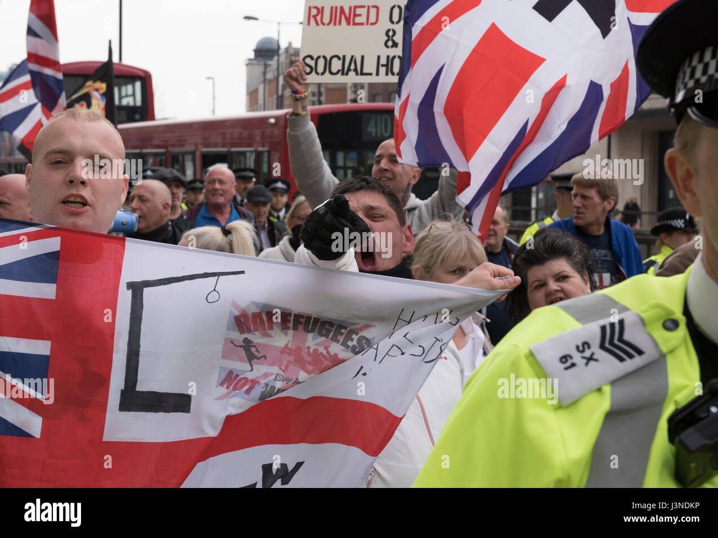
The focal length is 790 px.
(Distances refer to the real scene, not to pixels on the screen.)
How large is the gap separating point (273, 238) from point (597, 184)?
4402mm

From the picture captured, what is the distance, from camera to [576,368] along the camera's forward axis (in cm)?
126

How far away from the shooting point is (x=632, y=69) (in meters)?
3.93

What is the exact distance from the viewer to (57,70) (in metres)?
7.25

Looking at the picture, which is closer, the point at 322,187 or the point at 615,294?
the point at 615,294

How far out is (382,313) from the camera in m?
2.61

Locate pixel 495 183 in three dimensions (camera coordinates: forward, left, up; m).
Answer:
(3.80, -0.66, 0.41)

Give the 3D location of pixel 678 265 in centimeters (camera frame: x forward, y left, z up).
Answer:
(344, -141, 2)

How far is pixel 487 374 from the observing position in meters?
1.33

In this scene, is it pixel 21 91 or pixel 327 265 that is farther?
pixel 21 91

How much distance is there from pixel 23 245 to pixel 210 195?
5521 millimetres

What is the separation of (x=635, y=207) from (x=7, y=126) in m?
20.5

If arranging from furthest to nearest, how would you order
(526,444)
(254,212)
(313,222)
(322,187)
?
1. (254,212)
2. (322,187)
3. (313,222)
4. (526,444)

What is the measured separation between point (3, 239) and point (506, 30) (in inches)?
101

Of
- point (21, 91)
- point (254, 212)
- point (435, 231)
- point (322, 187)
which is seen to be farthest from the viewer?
point (254, 212)

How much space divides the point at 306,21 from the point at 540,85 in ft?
6.96

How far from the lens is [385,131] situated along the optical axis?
44.3 feet

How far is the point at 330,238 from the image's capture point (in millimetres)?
2340

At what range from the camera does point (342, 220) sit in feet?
7.50

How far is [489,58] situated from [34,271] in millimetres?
2430

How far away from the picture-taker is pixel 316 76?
17.6 ft

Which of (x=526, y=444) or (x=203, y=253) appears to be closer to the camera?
(x=526, y=444)
